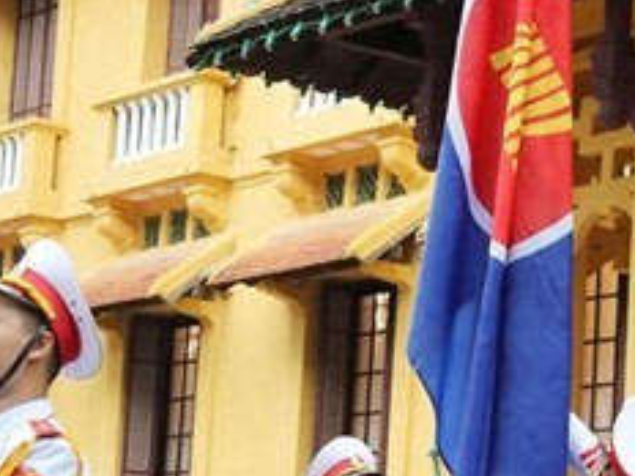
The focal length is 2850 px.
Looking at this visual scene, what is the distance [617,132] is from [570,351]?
6855 millimetres

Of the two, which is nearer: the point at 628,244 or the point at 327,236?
the point at 628,244

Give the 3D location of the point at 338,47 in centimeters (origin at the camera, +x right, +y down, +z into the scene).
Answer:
(11, -104, 1574)

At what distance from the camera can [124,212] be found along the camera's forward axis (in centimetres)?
2468

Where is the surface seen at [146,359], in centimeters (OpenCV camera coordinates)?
(-146, 104, 2447)

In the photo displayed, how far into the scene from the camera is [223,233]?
23.3 metres

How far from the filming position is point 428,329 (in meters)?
8.37

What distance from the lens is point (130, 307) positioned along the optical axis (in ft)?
77.5

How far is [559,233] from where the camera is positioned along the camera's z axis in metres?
8.23

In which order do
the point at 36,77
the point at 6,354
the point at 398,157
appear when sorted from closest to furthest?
the point at 6,354 → the point at 398,157 → the point at 36,77

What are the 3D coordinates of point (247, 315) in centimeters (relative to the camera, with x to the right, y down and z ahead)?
(-56, 63, 2309)

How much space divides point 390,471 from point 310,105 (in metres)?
3.13

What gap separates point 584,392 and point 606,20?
6.06 m

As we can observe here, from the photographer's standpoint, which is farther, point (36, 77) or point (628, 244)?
point (36, 77)

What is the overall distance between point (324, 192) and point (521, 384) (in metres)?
14.5

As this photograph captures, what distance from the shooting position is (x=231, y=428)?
23.0 metres

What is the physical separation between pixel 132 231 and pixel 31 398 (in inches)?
678

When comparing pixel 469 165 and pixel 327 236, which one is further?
pixel 327 236

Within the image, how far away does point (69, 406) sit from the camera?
25052mm

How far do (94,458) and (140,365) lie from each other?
0.89 meters

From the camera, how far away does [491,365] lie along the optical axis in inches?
318

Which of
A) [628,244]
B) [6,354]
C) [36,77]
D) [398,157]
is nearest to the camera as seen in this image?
[6,354]

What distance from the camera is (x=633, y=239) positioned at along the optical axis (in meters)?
14.6
